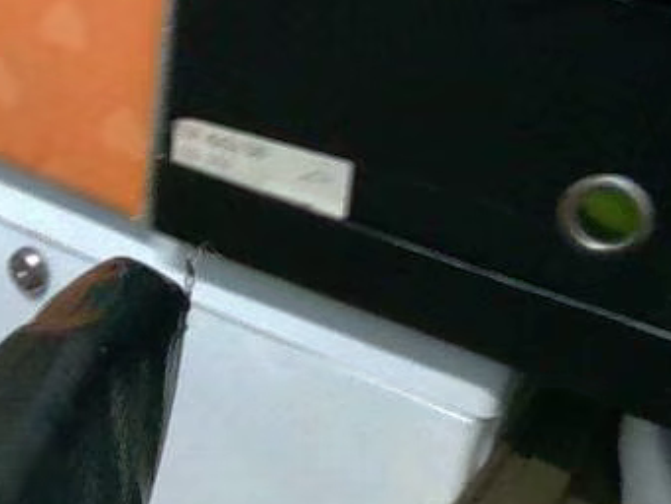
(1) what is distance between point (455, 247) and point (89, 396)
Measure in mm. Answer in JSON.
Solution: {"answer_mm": 203}
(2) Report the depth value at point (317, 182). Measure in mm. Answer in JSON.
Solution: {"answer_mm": 278}
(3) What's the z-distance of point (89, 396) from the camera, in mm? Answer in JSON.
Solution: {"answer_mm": 68}
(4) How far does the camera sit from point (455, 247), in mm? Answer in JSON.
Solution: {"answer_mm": 261}
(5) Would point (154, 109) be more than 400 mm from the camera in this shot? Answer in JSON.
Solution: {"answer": false}
